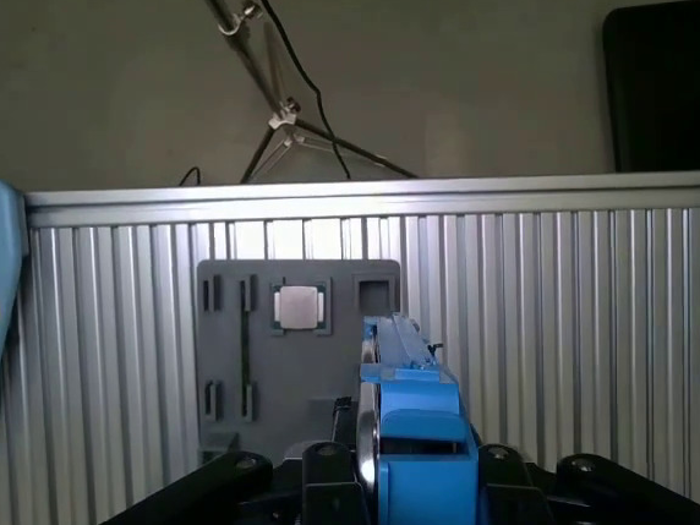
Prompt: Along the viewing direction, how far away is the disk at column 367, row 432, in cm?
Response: Around 12.3 centimeters

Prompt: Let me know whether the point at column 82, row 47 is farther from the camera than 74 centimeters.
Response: Yes

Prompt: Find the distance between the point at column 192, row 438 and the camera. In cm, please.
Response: Around 49.6 centimeters

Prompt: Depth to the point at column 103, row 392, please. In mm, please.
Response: Around 497 millimeters

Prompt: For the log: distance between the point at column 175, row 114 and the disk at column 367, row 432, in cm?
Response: Around 139.4 centimeters

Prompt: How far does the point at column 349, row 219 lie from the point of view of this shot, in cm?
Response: Around 50.2 centimeters

